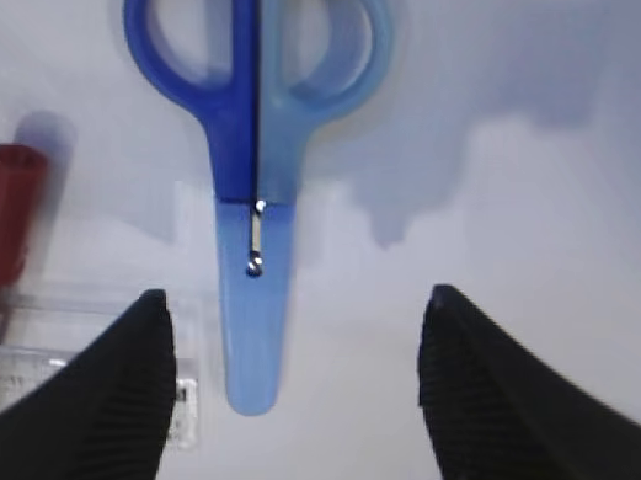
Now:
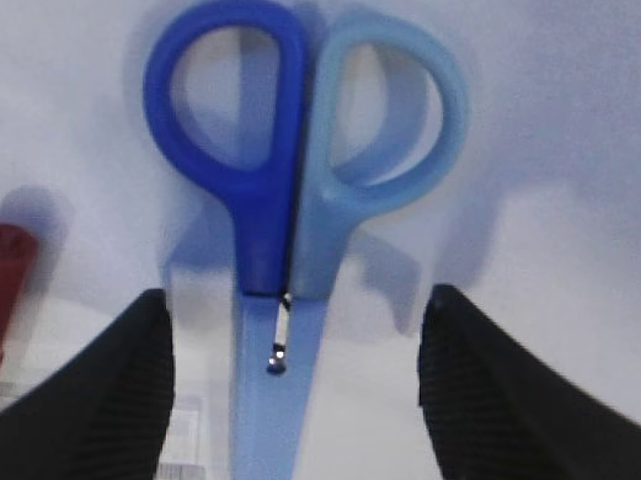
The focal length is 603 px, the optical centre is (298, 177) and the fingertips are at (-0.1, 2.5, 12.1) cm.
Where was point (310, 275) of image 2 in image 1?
[275, 181]
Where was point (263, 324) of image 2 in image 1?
[239, 230]
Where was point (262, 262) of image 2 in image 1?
[234, 171]
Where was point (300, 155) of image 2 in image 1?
[257, 73]
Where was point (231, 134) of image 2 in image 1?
[201, 58]
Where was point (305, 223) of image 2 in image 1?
[265, 134]
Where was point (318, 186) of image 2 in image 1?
[272, 99]
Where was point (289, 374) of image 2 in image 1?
[266, 276]
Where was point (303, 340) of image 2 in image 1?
[275, 241]
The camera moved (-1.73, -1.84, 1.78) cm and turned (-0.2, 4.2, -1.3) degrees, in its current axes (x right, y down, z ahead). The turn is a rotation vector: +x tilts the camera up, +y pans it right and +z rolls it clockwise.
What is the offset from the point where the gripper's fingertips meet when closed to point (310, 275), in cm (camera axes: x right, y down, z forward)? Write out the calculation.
Same point in image 1: (275, 181)
Lens distortion: small
Without the rotation = (275, 181) rotated by (0.2, -4.2, 1.3) degrees = (230, 178)
Shift in y = 178 − 275 = -97 px
Pixels from centre = 178 − 177 = 1 px
Depth = (focal length × move down − pixels from centre × move ahead) ÷ shift = (603 × (-1.84) − 1 × 1.78) ÷ (-97) = (-1109.52 − 1.78) ÷ (-97) = -1111.3 ÷ (-97) = 11.5 cm
Right of the camera = (x − centre x) × depth ÷ focal length = (310 − 298) × 11.5 ÷ 603 = 0.2 cm
Down from the camera = (y − centre y) × depth ÷ focal length = (275 − 177) × 11.5 ÷ 603 = 1.9 cm
From the fingertips = (right, down, depth) − fingertips = (0.2, 1.9, 11.5) − (-0.1, 2.5, 12.1) = (0.3, -0.6, -0.6) cm
Between the fingers? yes
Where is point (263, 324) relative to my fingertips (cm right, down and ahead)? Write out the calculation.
Same point in image 1: (239, 230)
Lens distortion: small
Without the rotation = (239, 230) rotated by (0.2, -4.2, 1.3) degrees = (193, 227)
Shift in y = 227 − 324 = -97 px
Pixels from centre = 227 − 177 = 50 px
Depth = (focal length × move down − pixels from centre × move ahead) ÷ shift = (603 × (-1.84) − 50 × 1.78) ÷ (-97) = (-1109.52 − 89) ÷ (-97) = -1198.52 ÷ (-97) = 12.4 cm
Right of the camera = (x − centre x) × depth ÷ focal length = (263 − 298) × 12.4 ÷ 603 = -0.7 cm
Down from the camera = (y − centre y) × depth ÷ focal length = (324 − 177) × 12.4 ÷ 603 = 3.0 cm
From the fingertips = (right, down, depth) − fingertips = (-0.7, 3.0, 12.4) − (-0.1, 2.5, 12.1) = (-0.6, 0.5, 0.3) cm
Between the fingers? yes
